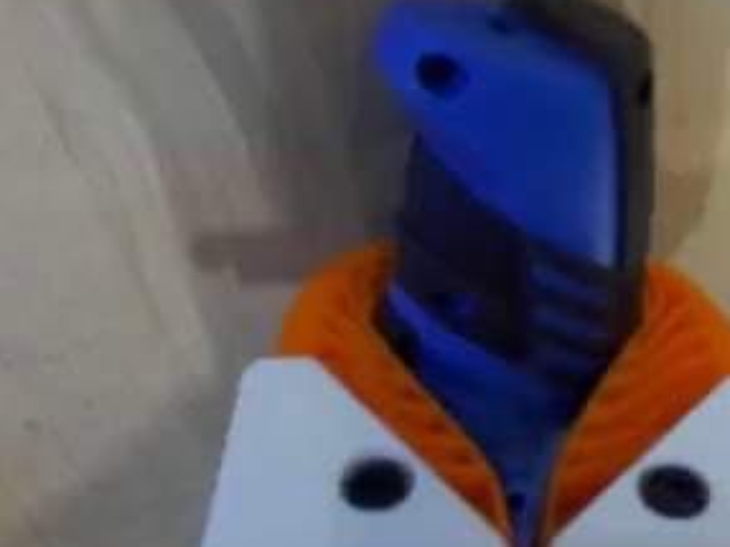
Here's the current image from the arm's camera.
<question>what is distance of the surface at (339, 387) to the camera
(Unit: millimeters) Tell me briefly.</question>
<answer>Close to 154 mm.</answer>
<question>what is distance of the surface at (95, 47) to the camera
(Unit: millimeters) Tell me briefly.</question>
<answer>Close to 163 mm.</answer>
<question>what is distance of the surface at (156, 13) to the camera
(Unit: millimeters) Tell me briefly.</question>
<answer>Close to 161 mm.</answer>
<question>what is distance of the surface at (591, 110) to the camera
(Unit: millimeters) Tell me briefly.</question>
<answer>Close to 142 mm.</answer>
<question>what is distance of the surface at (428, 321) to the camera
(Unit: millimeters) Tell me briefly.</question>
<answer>Close to 165 mm.</answer>
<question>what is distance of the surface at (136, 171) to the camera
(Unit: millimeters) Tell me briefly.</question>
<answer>Close to 178 mm.</answer>
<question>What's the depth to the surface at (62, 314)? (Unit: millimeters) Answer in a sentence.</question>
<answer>I'd estimate 196 mm.</answer>
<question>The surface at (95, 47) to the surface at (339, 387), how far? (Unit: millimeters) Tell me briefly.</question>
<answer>71 mm</answer>
